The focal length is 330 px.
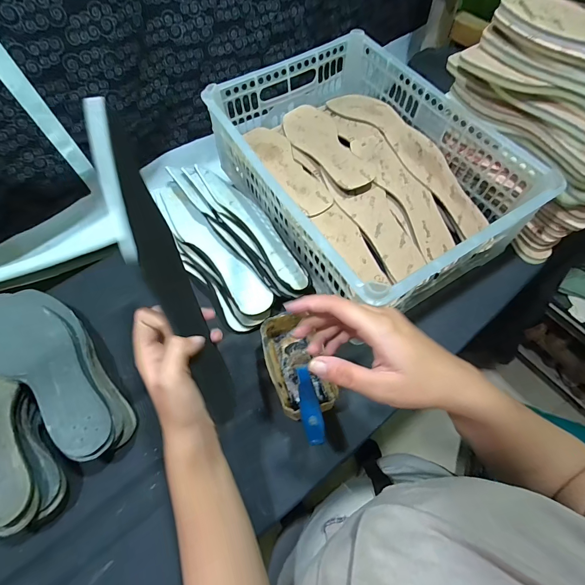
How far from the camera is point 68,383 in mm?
394

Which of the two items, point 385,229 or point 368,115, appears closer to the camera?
point 385,229

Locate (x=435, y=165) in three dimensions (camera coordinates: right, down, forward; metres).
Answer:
(0.222, -0.198, 0.514)

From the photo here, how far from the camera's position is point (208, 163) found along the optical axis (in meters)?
0.785

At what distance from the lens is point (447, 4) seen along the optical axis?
0.781 m

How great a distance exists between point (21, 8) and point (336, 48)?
0.453 metres

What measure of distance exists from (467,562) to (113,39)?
72.6 centimetres

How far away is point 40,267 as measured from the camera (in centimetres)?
70.0

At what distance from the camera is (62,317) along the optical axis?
449 mm

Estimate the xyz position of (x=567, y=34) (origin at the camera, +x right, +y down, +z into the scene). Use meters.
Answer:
(0.310, -0.291, 0.373)

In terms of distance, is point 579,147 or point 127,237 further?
point 579,147

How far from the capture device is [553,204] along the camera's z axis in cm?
47.3

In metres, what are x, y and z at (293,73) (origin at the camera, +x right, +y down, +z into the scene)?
(0.001, -0.373, 0.563)

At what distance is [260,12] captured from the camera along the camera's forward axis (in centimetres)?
59.6

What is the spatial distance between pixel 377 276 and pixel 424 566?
320 mm

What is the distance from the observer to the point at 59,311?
449 mm

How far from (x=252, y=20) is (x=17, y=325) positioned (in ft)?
2.070

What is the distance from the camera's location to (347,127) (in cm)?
56.5

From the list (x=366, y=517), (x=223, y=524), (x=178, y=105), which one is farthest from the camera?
(x=178, y=105)

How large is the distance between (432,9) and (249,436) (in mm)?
1026

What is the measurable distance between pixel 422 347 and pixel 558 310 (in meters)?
0.761

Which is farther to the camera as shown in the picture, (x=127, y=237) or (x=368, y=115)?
(x=368, y=115)

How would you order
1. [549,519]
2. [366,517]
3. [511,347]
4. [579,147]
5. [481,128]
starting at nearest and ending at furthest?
[549,519]
[366,517]
[579,147]
[481,128]
[511,347]
